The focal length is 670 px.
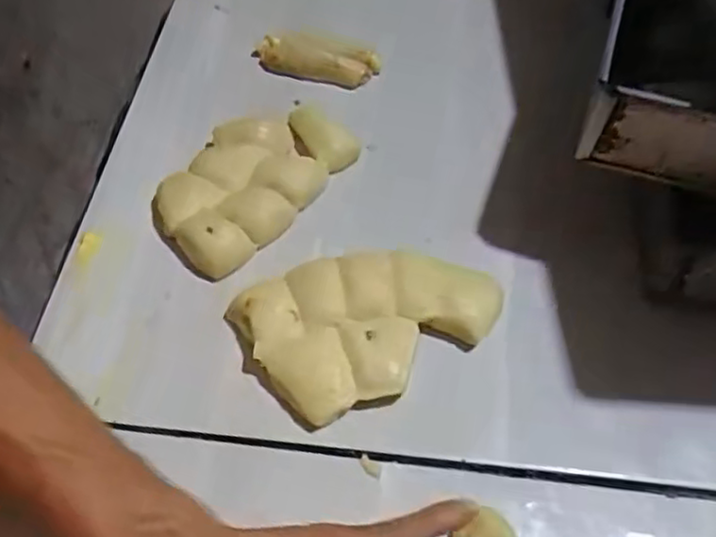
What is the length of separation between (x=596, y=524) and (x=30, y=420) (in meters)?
0.29

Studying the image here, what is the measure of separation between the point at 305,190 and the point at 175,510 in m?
0.24

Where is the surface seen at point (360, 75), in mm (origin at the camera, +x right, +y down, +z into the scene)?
(1, -161, 560)

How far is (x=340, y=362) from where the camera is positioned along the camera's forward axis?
387 mm

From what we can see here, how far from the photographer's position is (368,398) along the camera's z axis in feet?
1.25

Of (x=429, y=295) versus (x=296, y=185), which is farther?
(x=296, y=185)

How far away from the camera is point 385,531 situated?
12.31 inches

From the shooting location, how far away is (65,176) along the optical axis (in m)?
1.00

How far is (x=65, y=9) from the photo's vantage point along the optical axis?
104.9cm

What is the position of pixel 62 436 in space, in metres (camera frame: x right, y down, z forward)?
(-0.135, 0.077, 0.298)

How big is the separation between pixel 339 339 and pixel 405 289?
56 mm

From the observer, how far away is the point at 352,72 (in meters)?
0.56

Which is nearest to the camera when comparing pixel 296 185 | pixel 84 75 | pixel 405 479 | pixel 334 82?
pixel 405 479

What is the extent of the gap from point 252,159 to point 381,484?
246mm

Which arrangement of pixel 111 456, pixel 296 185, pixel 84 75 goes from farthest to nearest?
pixel 84 75
pixel 296 185
pixel 111 456

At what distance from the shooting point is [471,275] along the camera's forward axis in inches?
16.96

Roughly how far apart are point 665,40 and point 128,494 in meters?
0.48

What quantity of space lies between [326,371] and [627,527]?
0.575ft

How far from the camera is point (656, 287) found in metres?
0.44

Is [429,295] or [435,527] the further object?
[429,295]

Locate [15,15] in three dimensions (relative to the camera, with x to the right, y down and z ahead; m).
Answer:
(-0.542, -0.400, 0.996)

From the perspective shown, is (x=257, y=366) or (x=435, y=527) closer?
(x=435, y=527)

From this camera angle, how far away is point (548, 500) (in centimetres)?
37.7
